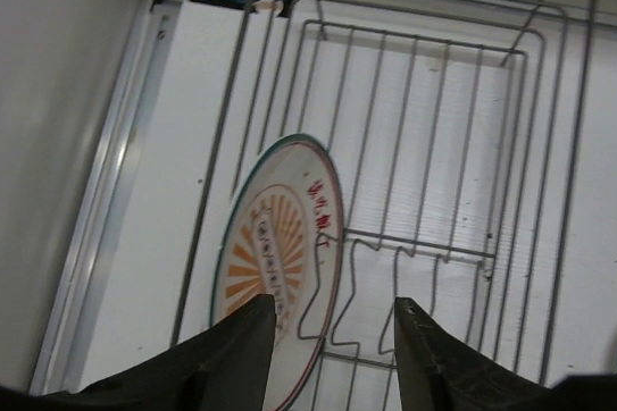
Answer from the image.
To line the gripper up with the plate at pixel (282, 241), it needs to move 4.0 cm left.
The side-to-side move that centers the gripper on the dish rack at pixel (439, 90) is 9.0 cm right.
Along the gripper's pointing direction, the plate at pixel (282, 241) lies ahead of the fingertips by 11.8 cm.
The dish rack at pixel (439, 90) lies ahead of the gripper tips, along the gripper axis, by 31.1 cm.
